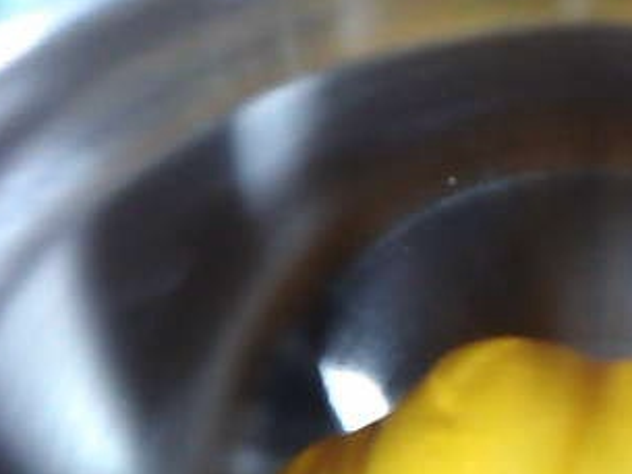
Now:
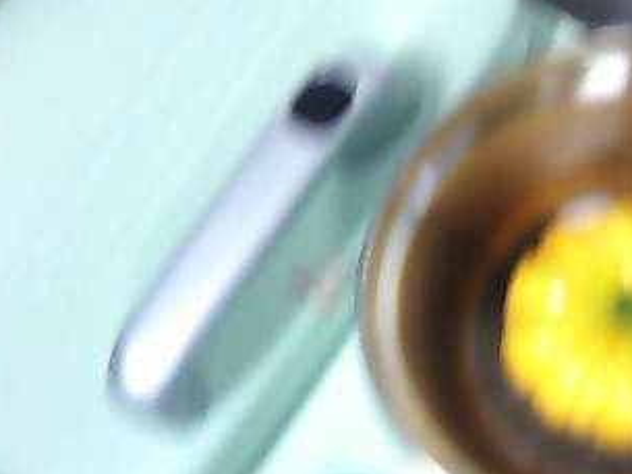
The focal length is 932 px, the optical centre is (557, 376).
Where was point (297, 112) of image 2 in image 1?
out of view
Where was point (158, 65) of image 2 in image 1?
out of view
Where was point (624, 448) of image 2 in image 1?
out of view
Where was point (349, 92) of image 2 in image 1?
out of view
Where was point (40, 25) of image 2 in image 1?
out of view
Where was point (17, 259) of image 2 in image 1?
out of view
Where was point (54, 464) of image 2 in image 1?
out of view
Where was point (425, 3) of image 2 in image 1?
out of view
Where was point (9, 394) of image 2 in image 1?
out of view
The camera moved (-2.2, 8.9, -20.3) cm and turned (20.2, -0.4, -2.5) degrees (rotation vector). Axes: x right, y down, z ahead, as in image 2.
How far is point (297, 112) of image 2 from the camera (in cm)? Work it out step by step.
In image 1: out of view, so can't triangulate
Estimated depth ≈ 27.6 cm
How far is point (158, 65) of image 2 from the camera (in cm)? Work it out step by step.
In image 1: out of view, so can't triangulate
Estimated depth ≈ 31.8 cm
